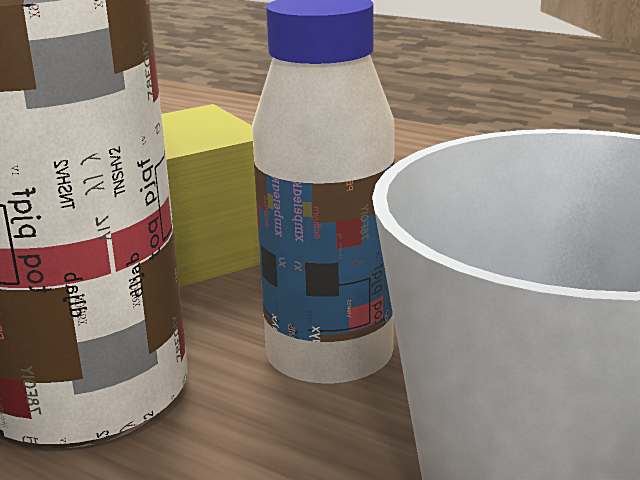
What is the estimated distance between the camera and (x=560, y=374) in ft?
0.566

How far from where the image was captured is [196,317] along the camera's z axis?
0.333m

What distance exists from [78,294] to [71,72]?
5.7 cm

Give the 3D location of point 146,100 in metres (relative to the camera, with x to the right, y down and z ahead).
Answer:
(-0.044, -0.036, 0.242)

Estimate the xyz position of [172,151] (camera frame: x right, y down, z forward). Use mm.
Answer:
(-53, -32, 340)

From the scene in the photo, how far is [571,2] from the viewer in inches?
184.89

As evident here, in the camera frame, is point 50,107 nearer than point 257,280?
Yes

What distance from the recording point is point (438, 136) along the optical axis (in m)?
0.501

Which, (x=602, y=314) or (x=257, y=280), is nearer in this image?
(x=602, y=314)

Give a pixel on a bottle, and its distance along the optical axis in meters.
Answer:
[322,192], 0.266 meters

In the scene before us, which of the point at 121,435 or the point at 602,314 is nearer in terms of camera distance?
the point at 602,314

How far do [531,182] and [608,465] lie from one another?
84 mm

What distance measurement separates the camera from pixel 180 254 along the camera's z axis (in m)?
0.349

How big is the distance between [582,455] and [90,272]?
12.9 centimetres

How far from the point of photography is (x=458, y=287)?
17.4cm

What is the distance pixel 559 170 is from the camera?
242mm

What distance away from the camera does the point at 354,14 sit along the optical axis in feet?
0.834

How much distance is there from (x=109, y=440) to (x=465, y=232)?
11.8 cm
